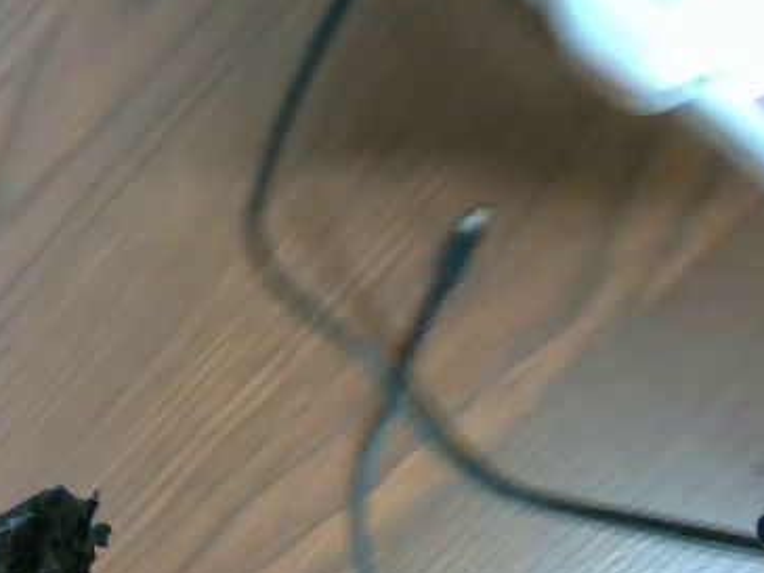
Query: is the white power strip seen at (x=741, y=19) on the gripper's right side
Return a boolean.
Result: true
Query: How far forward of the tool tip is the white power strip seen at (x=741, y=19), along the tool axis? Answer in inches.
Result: approx. 5.3 in
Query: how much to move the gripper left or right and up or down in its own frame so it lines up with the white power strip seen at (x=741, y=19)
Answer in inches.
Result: right: 3.7 in and up: 2.4 in
